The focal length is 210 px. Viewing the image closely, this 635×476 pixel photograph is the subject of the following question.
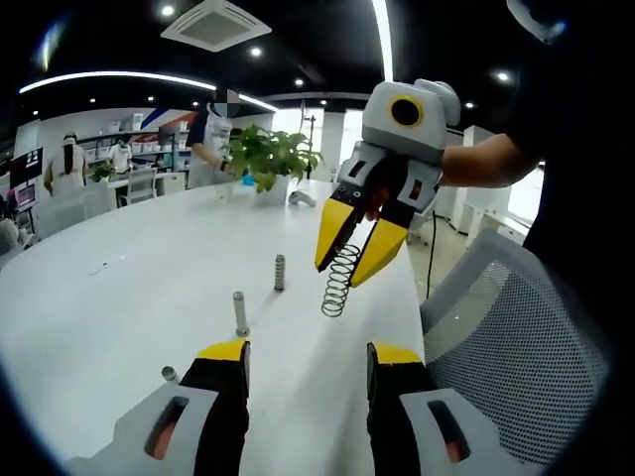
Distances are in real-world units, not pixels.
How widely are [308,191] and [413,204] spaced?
1.118 m

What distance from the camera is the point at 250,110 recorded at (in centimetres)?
497.6

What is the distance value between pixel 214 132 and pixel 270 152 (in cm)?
76.8

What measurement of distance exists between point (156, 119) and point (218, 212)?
5.038m

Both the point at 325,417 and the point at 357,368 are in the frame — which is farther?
the point at 357,368

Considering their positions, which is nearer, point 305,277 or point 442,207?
point 305,277

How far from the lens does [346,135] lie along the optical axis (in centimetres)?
483.1

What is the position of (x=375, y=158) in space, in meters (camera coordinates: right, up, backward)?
(0.052, 0.075, -0.163)

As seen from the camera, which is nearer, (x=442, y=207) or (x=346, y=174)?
(x=346, y=174)

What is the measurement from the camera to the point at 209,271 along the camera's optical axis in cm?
33.3

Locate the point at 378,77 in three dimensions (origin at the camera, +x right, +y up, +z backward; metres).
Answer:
(1.338, 3.517, -3.193)

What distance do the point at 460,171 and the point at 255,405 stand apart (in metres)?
0.378

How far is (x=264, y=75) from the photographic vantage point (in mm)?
3487

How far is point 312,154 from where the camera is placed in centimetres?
84.4

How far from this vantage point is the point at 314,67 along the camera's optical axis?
123.91 inches

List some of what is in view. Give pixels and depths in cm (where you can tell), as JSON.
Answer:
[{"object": "spring", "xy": [336, 289]}, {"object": "bare pin", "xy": [239, 313], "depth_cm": 20.8}, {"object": "mesh chair", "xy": [505, 337]}]

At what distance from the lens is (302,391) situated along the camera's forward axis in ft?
0.528

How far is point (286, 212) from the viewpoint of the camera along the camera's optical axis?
0.736 meters
